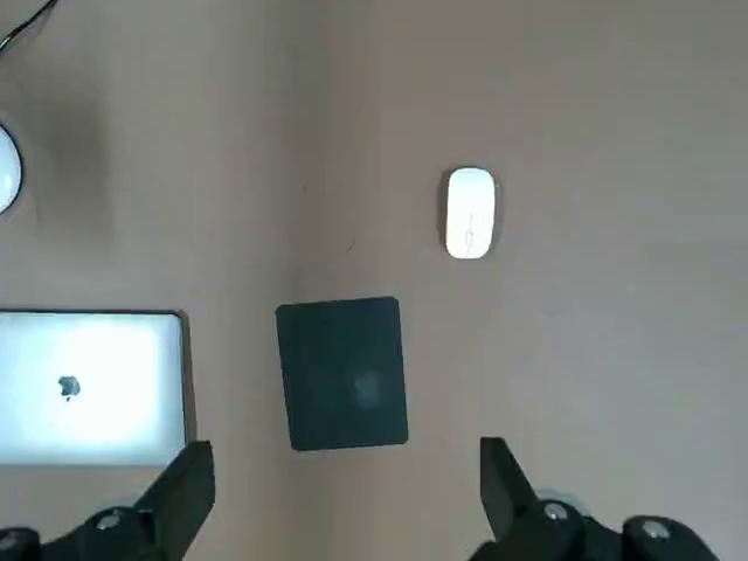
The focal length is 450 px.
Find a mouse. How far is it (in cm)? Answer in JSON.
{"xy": [470, 213], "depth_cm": 57.4}
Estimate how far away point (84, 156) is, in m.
0.580
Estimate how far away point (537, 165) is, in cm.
57.6
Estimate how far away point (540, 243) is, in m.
0.589
